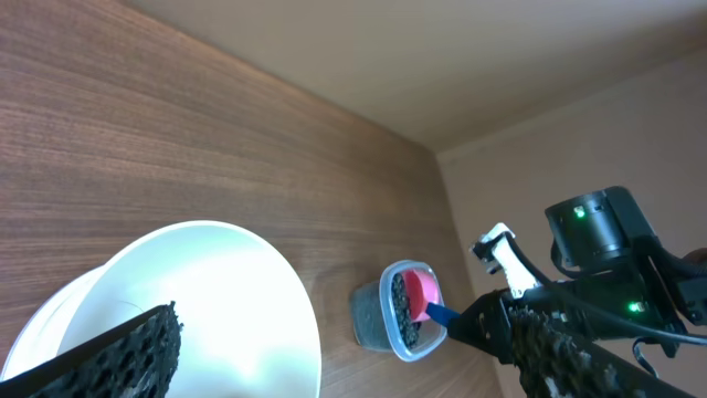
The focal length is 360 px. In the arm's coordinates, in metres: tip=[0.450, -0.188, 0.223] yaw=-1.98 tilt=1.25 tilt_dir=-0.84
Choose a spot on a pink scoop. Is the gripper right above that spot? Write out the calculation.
Pink scoop: at (421, 285)
Where the gripper would land: (53, 384)
Offset right in the picture ≈ 0.363 m
Offset up in the picture ≈ 0.153 m
Picture right, in the arm's axes = (cos(yaw), sin(yaw)) = (cos(-1.98), sin(-1.98)) = (-0.398, -0.917)
Picture up, in the arm's axes = (-sin(yaw), cos(yaw)) = (0.917, -0.398)
Move = offset right × picture right + offset up × picture up = 0.363 × (-0.398, -0.917) + 0.153 × (0.917, -0.398) = (-0.004, -0.394) m
Target = tip + move = (0.450, -0.188) + (-0.004, -0.394) = (0.446, -0.582) m
Distance to move = √((-0.004)² + (-0.394)²) = 0.394 m
Lined up (within 0.02 m)? 0.394 ≥ 0.02, so no
